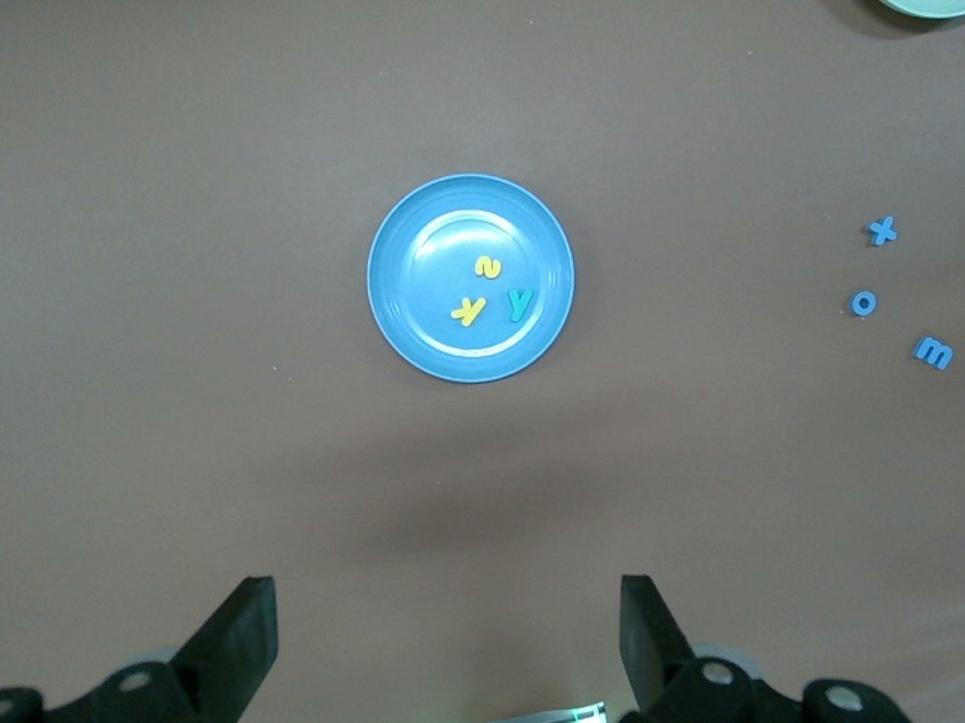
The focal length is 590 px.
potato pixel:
No potato visible
gripper line to the blue plate at 419,300, vertical (wrist cam):
9 cm up
